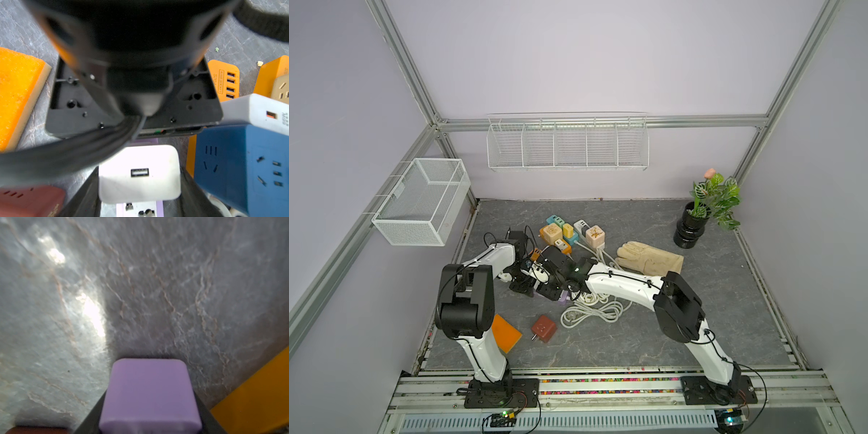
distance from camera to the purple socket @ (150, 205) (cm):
14
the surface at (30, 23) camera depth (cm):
17
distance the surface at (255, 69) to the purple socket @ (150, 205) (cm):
27
